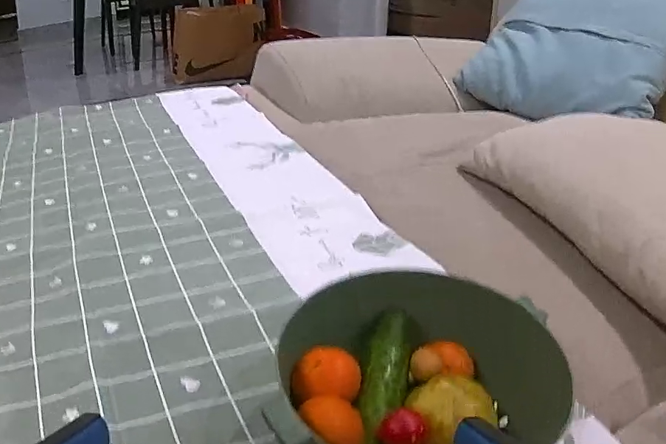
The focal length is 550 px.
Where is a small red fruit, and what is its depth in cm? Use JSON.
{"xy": [403, 429], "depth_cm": 32.2}
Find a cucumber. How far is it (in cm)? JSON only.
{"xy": [387, 352], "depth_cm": 37.7}
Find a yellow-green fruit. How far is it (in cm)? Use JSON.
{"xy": [448, 399], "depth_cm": 33.6}
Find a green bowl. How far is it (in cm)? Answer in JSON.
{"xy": [522, 369], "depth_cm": 37.5}
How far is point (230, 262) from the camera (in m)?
0.564
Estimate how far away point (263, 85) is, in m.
1.134
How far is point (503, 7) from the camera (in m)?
1.469
